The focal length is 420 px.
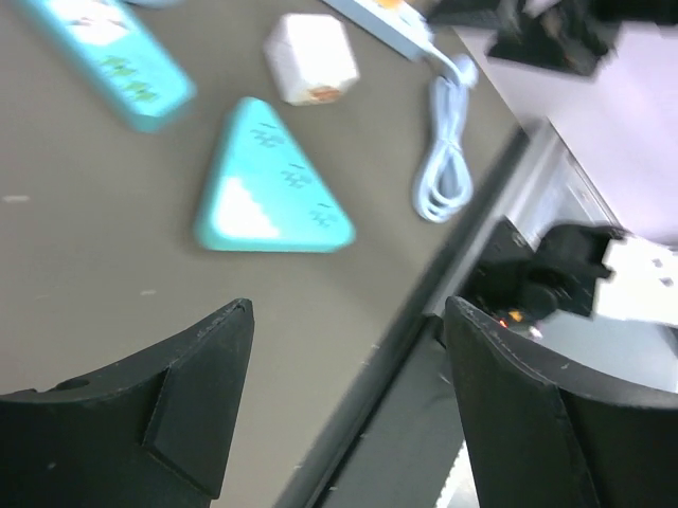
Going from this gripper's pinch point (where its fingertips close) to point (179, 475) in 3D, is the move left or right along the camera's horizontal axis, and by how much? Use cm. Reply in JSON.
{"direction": "left", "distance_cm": 3.6}

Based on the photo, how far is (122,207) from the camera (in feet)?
1.041

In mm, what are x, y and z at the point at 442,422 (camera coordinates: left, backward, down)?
(-105, -441, 180)

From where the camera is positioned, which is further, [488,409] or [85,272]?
[85,272]

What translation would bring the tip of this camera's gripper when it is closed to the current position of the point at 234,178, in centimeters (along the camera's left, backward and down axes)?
(8.6, -17.1, -7.8)

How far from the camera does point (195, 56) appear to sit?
36.5cm

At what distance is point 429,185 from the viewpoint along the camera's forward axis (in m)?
0.466

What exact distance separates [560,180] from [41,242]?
649 mm

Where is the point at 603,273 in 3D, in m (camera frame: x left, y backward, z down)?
(-0.226, -0.358, 0.016)

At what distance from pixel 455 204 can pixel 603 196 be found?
0.381 m

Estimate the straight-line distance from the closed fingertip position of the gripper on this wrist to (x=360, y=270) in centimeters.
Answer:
27.3

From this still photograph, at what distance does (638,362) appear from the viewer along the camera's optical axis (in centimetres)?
66.5

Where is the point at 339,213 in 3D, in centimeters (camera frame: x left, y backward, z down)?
(0.5, -38.3, -3.8)

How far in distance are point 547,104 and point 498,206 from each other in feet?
0.689

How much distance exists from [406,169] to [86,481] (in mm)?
447

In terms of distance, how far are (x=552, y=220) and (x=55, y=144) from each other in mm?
597

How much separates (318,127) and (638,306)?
13.24 inches

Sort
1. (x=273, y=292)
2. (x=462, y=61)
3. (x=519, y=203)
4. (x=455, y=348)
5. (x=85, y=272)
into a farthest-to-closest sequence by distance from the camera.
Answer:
(x=519, y=203), (x=462, y=61), (x=273, y=292), (x=85, y=272), (x=455, y=348)

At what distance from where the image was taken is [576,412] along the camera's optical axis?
0.202ft

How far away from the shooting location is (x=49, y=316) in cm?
28.3

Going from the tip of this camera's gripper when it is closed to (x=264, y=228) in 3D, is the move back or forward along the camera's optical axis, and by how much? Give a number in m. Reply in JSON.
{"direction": "forward", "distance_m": 0.177}

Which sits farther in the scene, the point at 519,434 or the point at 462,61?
the point at 462,61

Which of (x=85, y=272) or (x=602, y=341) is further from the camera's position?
(x=602, y=341)

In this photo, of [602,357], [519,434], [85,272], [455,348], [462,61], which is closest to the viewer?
[519,434]

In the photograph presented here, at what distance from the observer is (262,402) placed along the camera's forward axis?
351 millimetres

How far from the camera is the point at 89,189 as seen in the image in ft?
1.008

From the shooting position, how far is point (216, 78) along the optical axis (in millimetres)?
372
